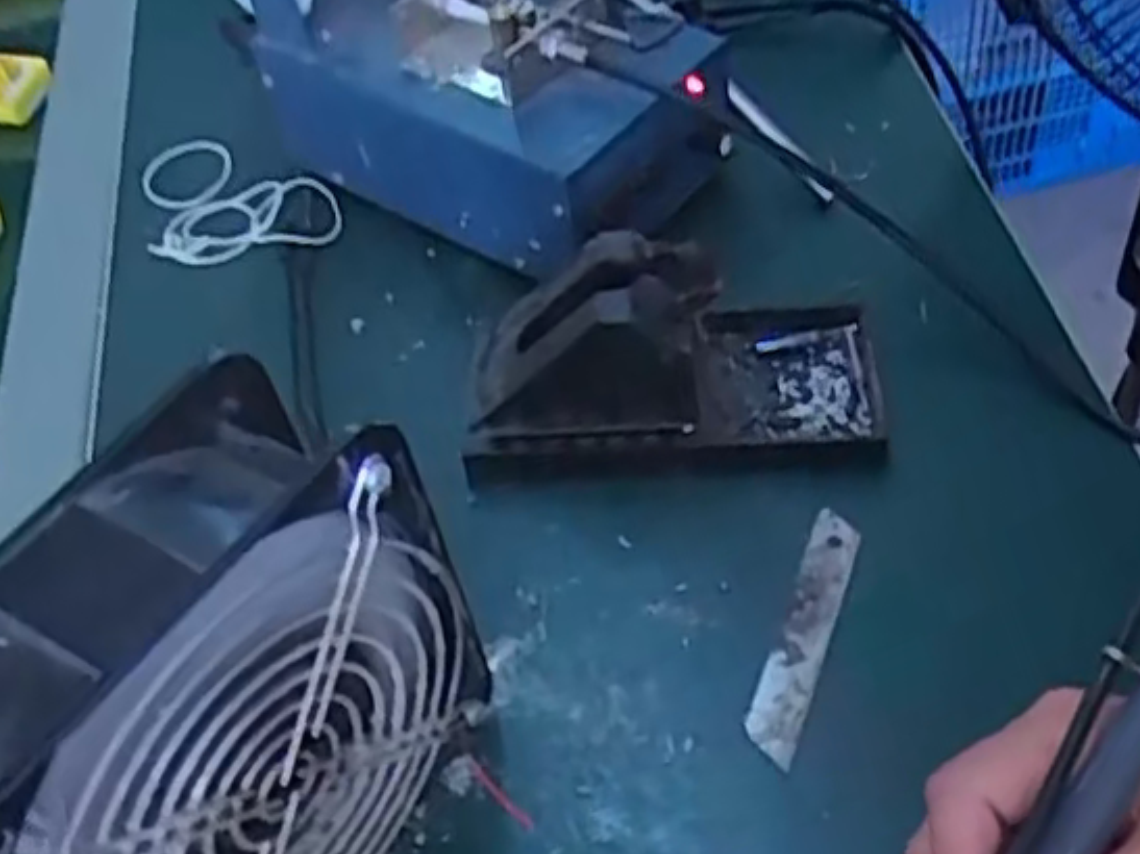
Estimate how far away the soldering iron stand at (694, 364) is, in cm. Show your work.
Endpoints: (476, 364), (868, 338)
True span ≈ 14.7 cm
Span in the image = √((868 - 476)² + (364 - 338)²) = 393 px
Focal length ≈ 1230 px
Distance = focal length × true span / span in the image = 1230 × 14.7 / 393 = 46.0 cm
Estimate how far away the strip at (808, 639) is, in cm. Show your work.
Endpoints: (840, 515), (763, 755)
True span ≈ 8.7 cm
Span in the image = √((840 - 763)² + (755 - 515)²) = 252 px
Distance = focal length × true span / span in the image = 1230 × 8.7 / 252 = 42.5 cm
